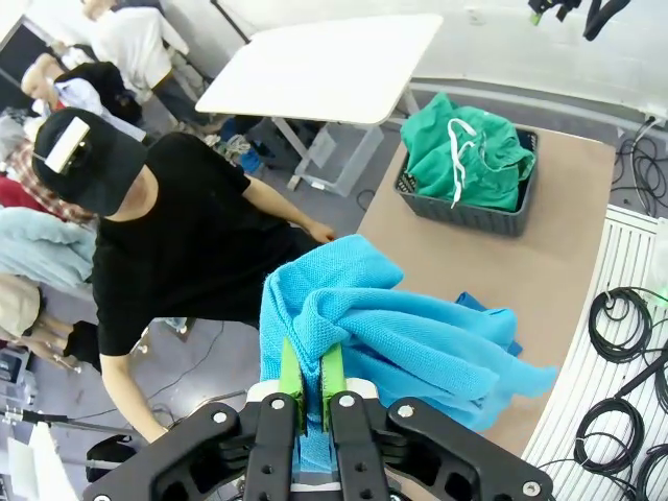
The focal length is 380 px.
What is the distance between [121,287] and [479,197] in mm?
745

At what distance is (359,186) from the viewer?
225.6cm

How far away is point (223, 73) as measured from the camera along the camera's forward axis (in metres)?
1.85

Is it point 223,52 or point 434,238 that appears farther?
point 223,52

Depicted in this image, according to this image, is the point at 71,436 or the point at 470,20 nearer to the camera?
the point at 470,20

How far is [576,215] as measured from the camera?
740mm

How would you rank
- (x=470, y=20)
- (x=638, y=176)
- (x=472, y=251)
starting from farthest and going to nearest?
(x=470, y=20) → (x=638, y=176) → (x=472, y=251)

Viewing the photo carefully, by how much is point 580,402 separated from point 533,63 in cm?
175.0

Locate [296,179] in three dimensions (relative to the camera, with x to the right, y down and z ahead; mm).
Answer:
(-246, -480, 2457)

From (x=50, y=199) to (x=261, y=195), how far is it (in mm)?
1747

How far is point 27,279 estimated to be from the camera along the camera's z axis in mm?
2246

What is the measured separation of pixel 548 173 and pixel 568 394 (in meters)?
0.53

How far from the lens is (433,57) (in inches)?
81.60

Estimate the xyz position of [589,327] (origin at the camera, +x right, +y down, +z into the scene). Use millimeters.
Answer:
(605, 178, 747)

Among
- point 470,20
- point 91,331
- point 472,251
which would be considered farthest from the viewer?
point 91,331

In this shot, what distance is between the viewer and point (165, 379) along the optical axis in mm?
2353

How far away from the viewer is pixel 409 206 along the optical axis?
2.979ft

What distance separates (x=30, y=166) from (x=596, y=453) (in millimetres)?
2592

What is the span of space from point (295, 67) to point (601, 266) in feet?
4.56

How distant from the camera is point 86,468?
1.83 m

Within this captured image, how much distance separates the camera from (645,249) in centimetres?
73.9

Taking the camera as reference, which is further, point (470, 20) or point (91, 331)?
point (91, 331)

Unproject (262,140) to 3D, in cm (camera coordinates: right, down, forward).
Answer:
(-46.7, -72.5, 236.7)
